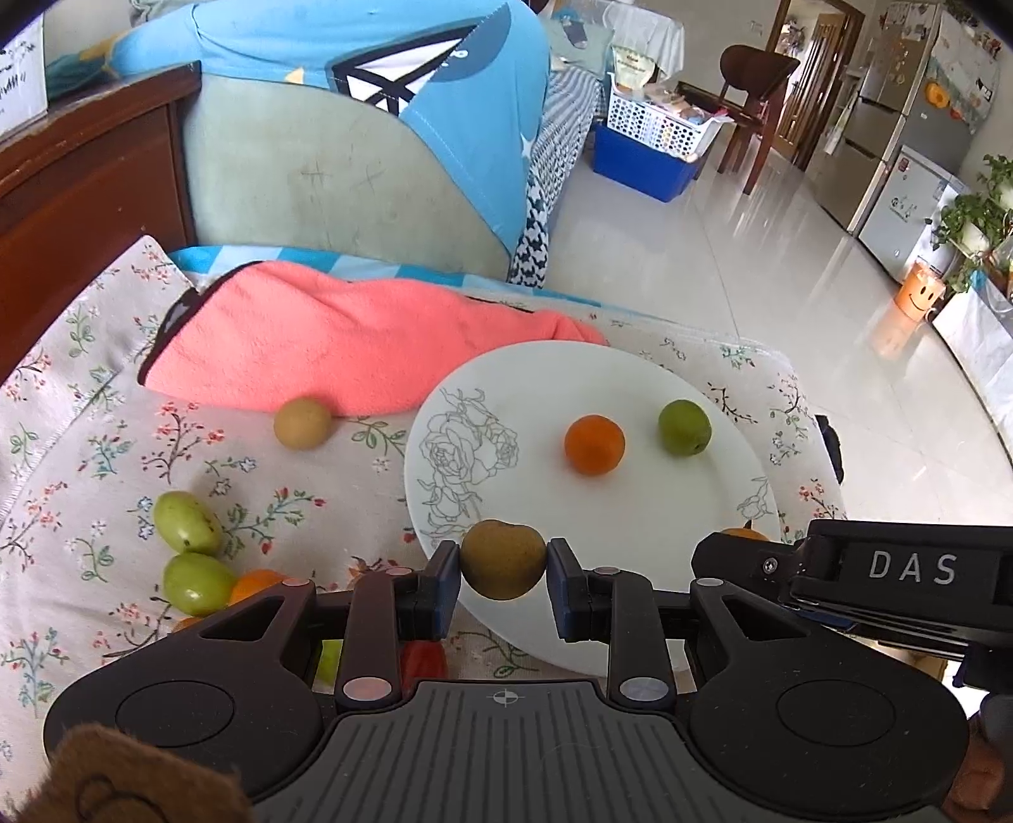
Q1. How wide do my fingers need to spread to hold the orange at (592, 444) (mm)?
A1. 31 mm.

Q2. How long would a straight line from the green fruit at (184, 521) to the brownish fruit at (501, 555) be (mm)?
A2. 141 mm.

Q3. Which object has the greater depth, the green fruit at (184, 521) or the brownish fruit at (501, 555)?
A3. The green fruit.

